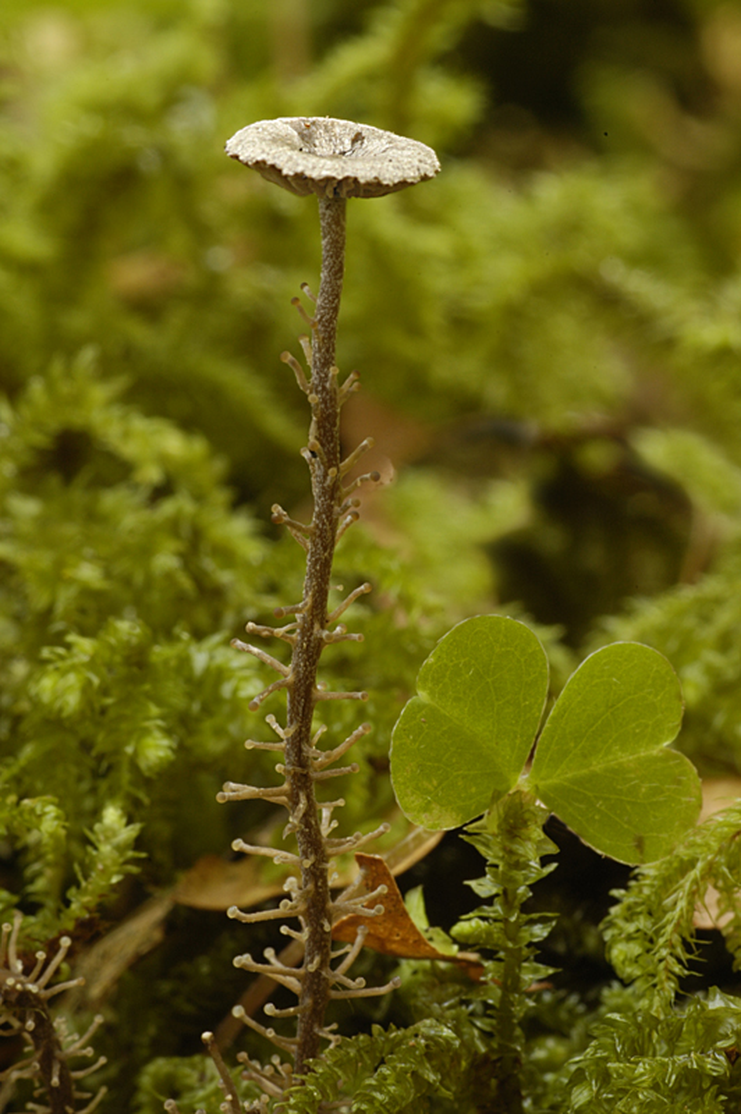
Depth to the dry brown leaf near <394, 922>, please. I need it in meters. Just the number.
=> 0.077
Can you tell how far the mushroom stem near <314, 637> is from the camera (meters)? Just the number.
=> 0.070
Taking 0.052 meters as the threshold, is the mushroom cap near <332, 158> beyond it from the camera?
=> Yes.
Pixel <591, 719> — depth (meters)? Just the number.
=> 0.077
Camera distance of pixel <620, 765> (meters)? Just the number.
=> 0.077
